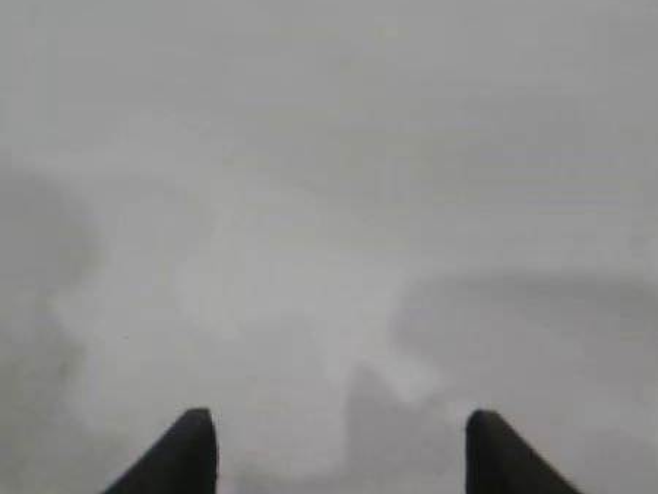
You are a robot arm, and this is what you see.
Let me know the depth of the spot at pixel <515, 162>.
Roughly 22.7 centimeters.
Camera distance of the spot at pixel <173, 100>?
26.8 centimeters or so.
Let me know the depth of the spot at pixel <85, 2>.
Estimated at 28.9 centimeters.
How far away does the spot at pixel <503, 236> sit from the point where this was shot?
Roughly 22.3 centimeters.
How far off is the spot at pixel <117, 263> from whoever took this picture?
It's about 25.9 centimeters away.
